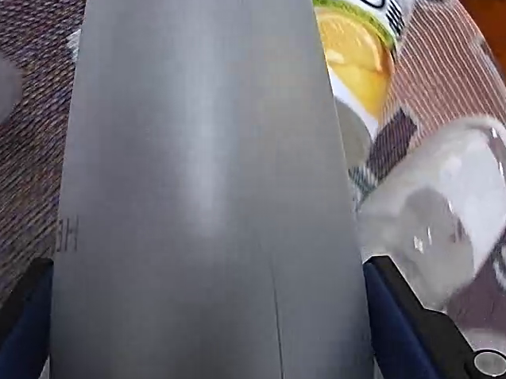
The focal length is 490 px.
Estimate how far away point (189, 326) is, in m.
0.084
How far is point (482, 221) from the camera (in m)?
0.218
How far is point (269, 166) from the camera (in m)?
0.100
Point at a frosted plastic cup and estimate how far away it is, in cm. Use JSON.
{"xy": [210, 346], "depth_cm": 8.2}
